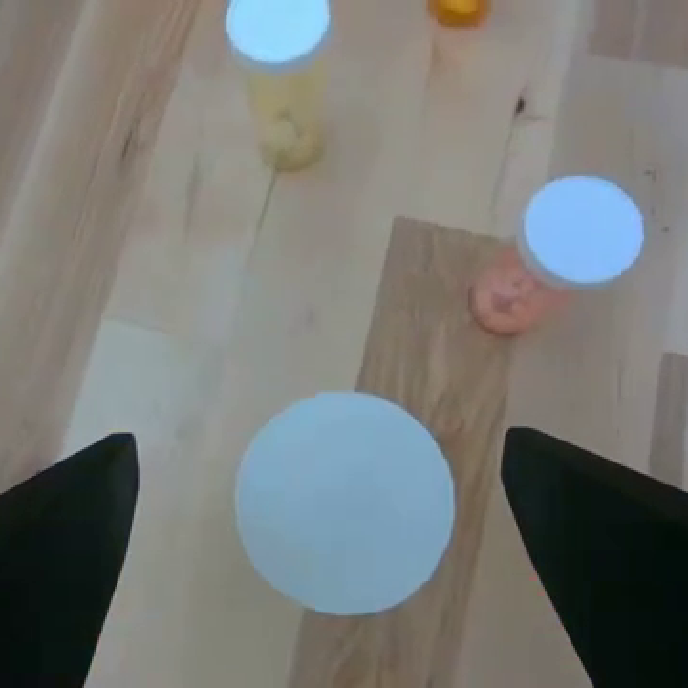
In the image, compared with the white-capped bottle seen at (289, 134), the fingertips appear lower.
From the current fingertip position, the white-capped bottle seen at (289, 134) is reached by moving 0 cm to the left, 5 cm up and 11 cm forward.
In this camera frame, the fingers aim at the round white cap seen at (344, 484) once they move down.
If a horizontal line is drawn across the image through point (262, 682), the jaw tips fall above it.
